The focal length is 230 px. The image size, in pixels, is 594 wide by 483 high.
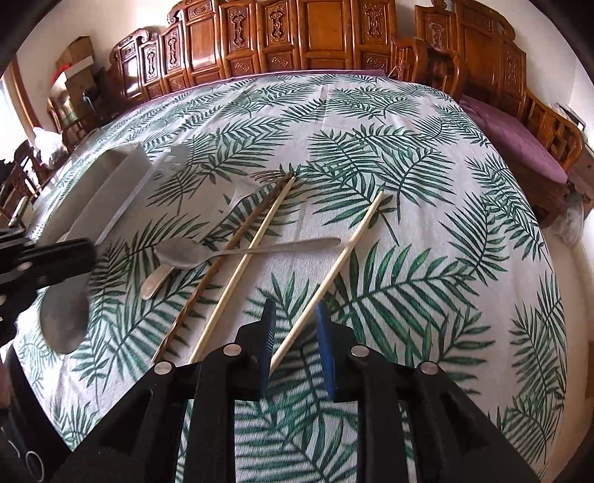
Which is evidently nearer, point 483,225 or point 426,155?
point 483,225

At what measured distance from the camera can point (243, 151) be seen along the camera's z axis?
25.8 cm

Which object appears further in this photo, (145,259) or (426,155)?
(426,155)

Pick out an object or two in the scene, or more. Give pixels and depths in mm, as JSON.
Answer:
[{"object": "dark chopstick", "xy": [221, 259], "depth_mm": 172}, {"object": "metal spoon", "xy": [186, 253], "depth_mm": 171}]

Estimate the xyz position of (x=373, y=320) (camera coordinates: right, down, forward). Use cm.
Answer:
(5.0, 4.5, 13.7)

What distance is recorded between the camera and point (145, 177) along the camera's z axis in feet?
0.797

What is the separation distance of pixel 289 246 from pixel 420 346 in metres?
0.119

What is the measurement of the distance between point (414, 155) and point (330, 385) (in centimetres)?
25.8

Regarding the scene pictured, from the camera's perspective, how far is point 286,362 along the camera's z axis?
12.8cm

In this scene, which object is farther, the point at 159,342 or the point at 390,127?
the point at 390,127

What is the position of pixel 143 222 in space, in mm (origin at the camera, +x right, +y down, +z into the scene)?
(-169, -31, 211)

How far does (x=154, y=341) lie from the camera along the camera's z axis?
0.458ft

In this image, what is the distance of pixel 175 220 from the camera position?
20.6cm

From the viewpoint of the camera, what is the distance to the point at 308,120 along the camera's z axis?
0.953ft

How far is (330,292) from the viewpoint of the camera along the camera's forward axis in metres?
0.151

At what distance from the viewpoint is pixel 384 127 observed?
269 millimetres

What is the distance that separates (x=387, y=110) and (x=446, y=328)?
0.339 m

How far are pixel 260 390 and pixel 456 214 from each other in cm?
21.5
